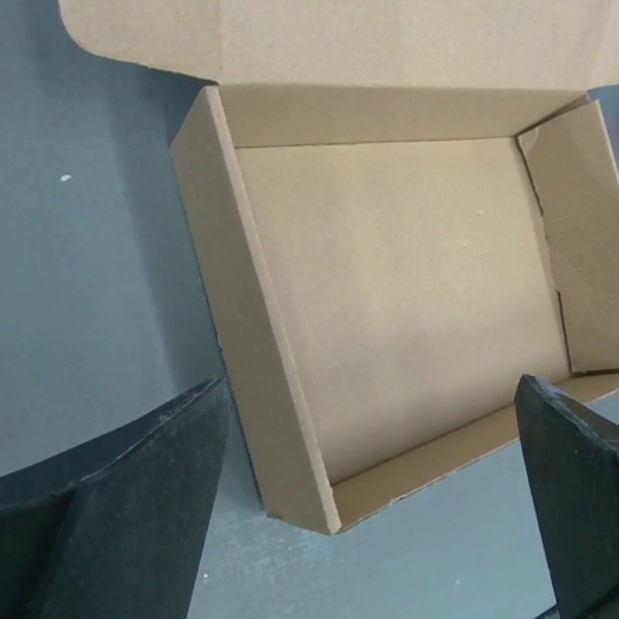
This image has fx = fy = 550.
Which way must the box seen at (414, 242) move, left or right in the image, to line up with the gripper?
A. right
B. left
B
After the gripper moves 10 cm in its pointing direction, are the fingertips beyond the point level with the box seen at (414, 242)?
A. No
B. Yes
A
